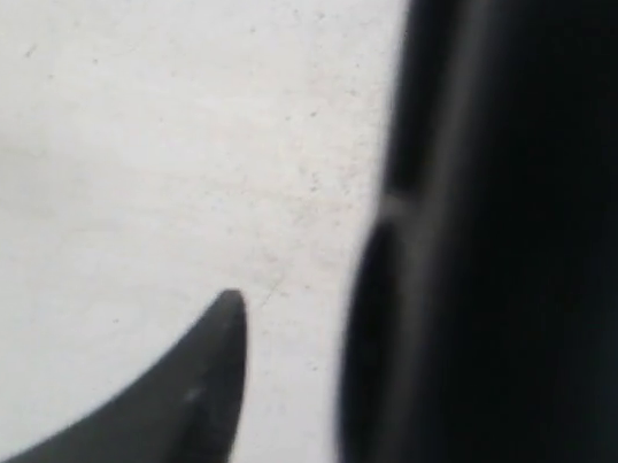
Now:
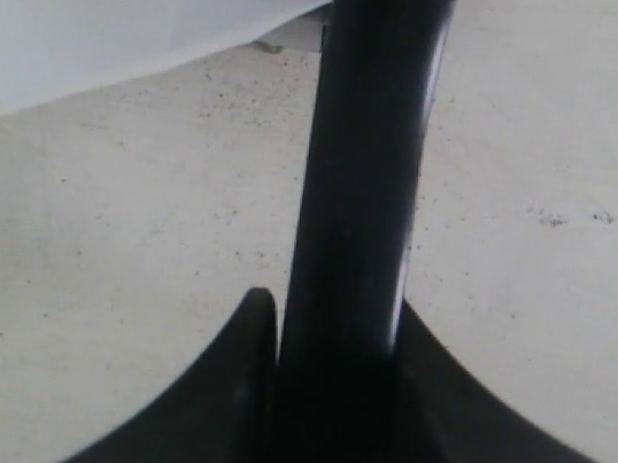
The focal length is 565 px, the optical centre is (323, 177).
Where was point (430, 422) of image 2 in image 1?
on the gripper
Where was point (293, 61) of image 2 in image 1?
out of view
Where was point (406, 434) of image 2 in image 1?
on the gripper
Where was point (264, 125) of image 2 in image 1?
out of view
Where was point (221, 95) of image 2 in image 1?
out of view
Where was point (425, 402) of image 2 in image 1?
on the gripper
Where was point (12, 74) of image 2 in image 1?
out of view
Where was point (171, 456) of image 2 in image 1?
on the gripper
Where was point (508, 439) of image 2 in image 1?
on the gripper
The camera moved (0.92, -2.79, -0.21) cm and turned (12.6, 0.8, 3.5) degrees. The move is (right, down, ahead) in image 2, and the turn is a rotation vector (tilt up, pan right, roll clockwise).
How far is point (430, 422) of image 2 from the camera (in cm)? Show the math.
Same point in image 1: it moves with the camera, so can't triangulate
Estimated depth ≈ 7.1 cm
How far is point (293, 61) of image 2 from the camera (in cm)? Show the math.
Same point in image 1: out of view, so can't triangulate
Estimated depth ≈ 16.1 cm
